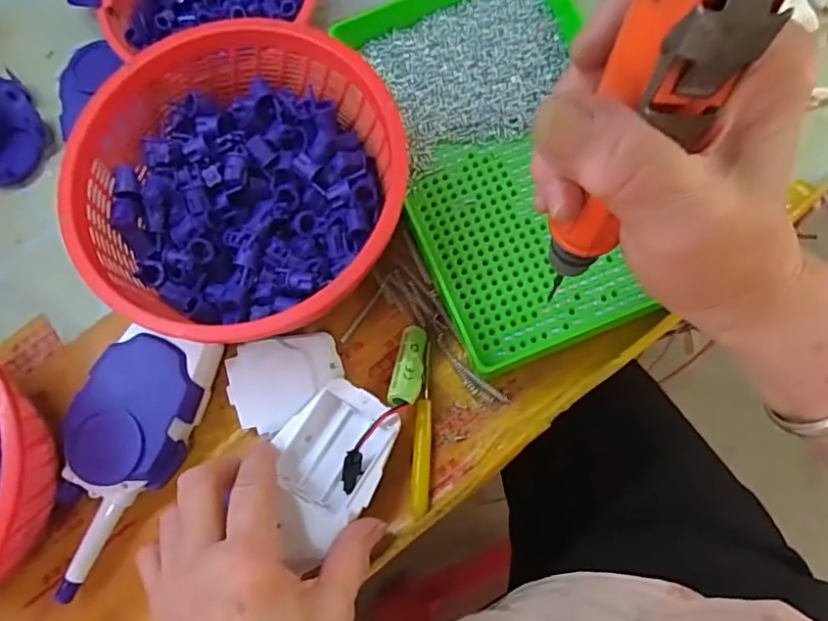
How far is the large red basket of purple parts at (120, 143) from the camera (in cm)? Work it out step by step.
Opposite edges: (58, 180), (409, 180)
True size ≈ 20.6 cm
Apparent size = 409 - 58 = 351 px
Focal length ≈ 560 px
Depth = focal length × true size / apparent size = 560 × 20.6 / 351 = 32.9 cm
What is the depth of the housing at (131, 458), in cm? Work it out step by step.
Opposite edges: (166, 337), (58, 602)
True size ≈ 16.5 cm
Apparent size = √((166 - 58)² + (602 - 337)²) = 286 px
Depth = focal length × true size / apparent size = 560 × 16.5 / 286 = 32.3 cm
